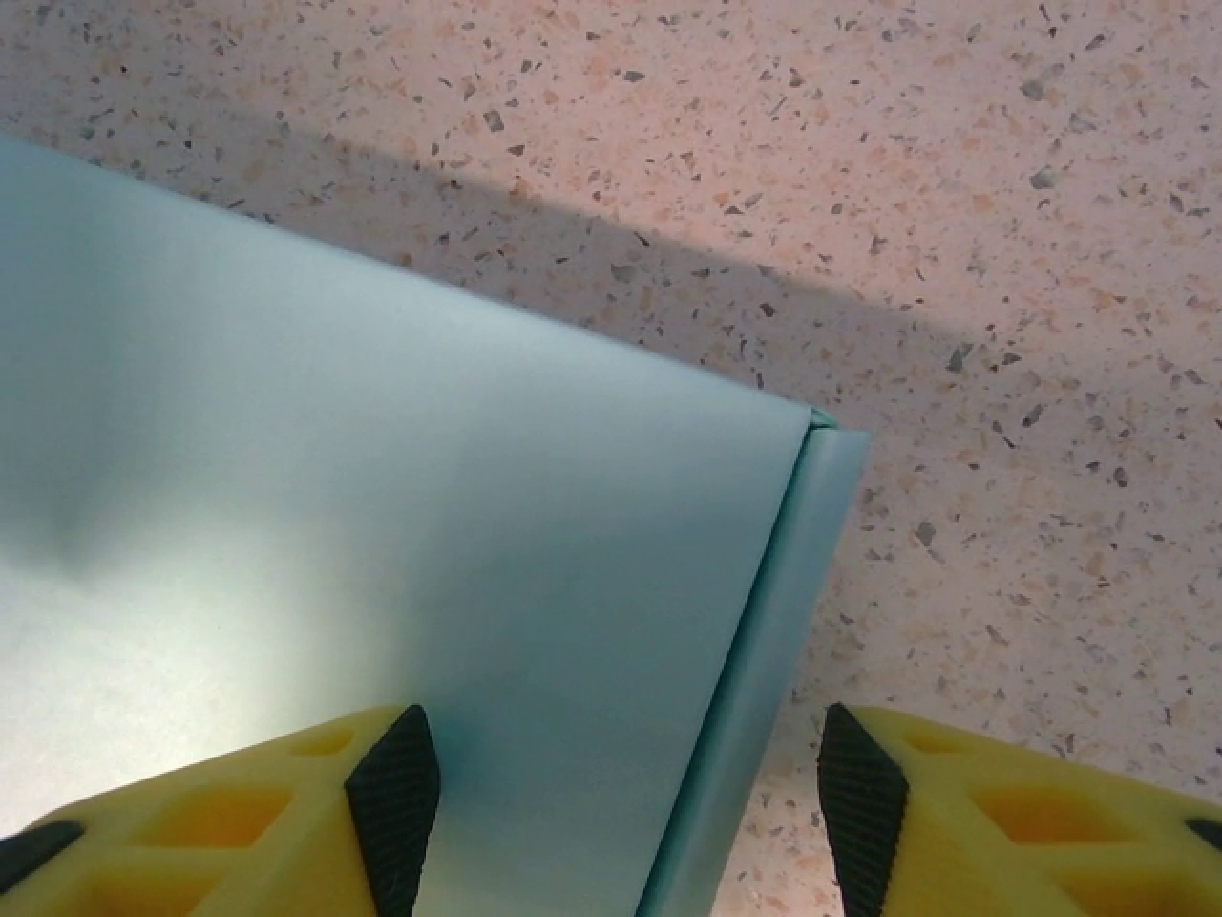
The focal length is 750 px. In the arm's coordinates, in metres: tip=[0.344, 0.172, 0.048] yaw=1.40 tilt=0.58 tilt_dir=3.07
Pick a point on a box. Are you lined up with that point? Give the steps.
Box: at (316, 482)
Spot straight below the gripper: (624, 744)
Offset right in the image ≈ -0.040 m
Offset up in the image ≈ 0.034 m
Image right, in the arm's axes = (cos(yaw), sin(yaw)) = (cos(1.40), sin(1.40)) = (0.170, 0.985)
Image up, in the arm's axes = (-sin(yaw), cos(yaw)) = (-0.985, 0.170)
Move = offset right × image right + offset up × image up = -0.040 × (0.170, 0.985) + 0.034 × (-0.985, 0.170) = (-0.040, -0.034) m
New position = tip + move = (0.344, 0.172) + (-0.040, -0.034) = (0.304, 0.138) m
Length of the move = √((-0.040)² + (-0.034)²) = 0.052 m
Lined up (within 0.02 m)? 0.052 ≥ 0.02, so no
